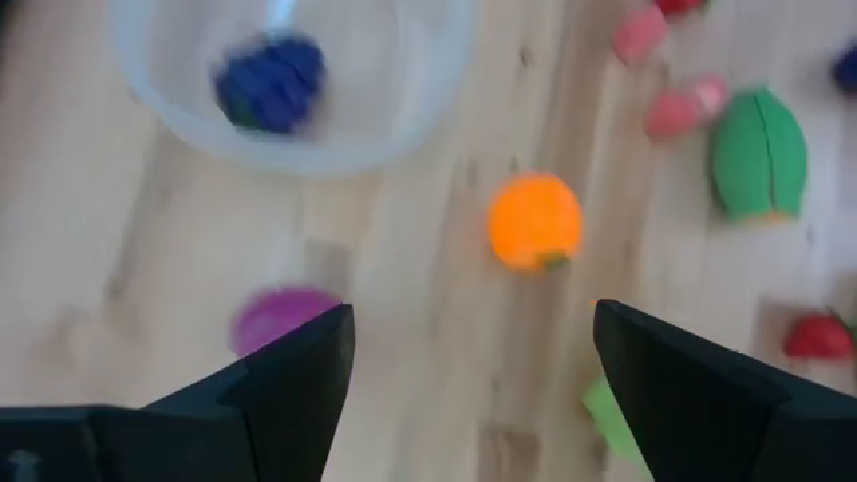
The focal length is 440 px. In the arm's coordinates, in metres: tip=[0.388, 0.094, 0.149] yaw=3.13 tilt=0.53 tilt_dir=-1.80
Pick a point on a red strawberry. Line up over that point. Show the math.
Red strawberry: pixel (820, 340)
Going straight down, the gripper lands at: (418, 320)
Offset right in the picture ≈ 0.248 m
Offset up in the picture ≈ -0.012 m
Picture right, in the arm's axes = (cos(yaw), sin(yaw)) = (cos(3.13), sin(3.13)) = (-1.000, 0.012)
Picture up, in the arm's axes = (-sin(yaw), cos(yaw)) = (-0.012, -1.000)
Move = offset right × picture right + offset up × picture up = 0.248 × (-1.000, 0.012) + (-0.012) × (-0.012, -1.000) = (-0.248, 0.015) m
Goal = tip + move = (0.388, 0.094) + (-0.248, 0.015) = (0.140, 0.109) m
Length of the move = √((-0.248)² + 0.015²) = 0.248 m
Lined up already (within 0.02 m)? 0.248 ≥ 0.02, so no
